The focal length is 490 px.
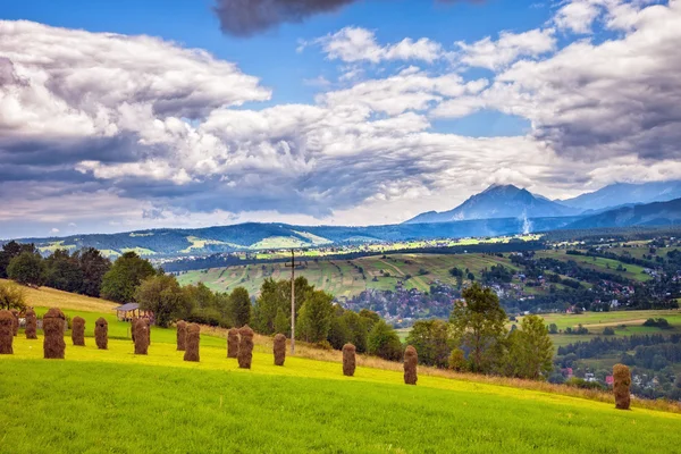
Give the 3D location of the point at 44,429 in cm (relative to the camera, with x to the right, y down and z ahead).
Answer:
(-780, 535, 1305)

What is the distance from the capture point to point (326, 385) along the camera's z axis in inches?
906

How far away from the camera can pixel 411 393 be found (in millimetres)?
23266

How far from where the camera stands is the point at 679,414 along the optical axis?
3052 centimetres

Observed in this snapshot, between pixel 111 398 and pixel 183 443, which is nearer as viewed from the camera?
pixel 183 443

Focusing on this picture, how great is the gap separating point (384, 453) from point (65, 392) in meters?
11.2

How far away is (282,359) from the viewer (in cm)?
3569

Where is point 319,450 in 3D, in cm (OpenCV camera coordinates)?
(-57, 605, 1342)

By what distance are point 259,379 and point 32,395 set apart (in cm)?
908

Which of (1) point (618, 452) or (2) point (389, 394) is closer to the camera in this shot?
(1) point (618, 452)

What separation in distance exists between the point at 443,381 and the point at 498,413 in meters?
18.7

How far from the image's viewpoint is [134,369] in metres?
22.0

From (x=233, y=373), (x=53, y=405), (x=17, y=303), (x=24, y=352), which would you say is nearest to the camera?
(x=53, y=405)

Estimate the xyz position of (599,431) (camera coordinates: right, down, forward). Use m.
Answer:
(9.53, 7.53, 18.19)

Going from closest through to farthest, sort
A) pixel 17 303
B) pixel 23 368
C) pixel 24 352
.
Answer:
pixel 23 368 → pixel 24 352 → pixel 17 303

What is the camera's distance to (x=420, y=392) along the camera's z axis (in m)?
24.2

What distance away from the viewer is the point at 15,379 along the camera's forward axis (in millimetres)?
17641

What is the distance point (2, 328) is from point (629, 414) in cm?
3181

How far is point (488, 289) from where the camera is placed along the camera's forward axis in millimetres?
70812

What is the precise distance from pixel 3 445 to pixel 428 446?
10.9 meters

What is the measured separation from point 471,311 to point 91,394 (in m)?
59.2

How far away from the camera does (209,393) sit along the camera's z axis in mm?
18594
